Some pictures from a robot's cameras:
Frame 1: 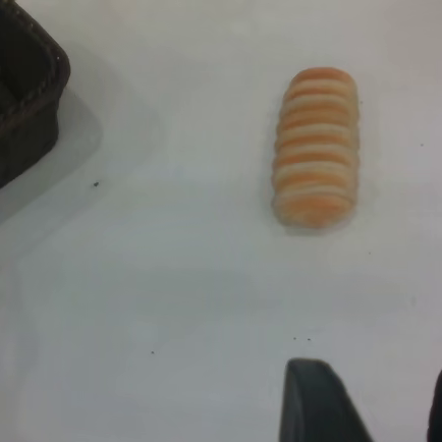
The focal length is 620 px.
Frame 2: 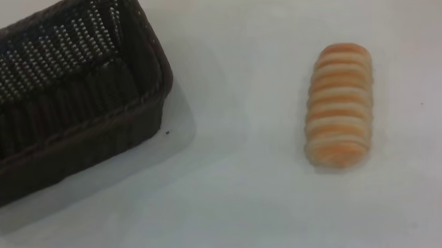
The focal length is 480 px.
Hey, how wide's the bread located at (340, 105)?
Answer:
2.5 inches
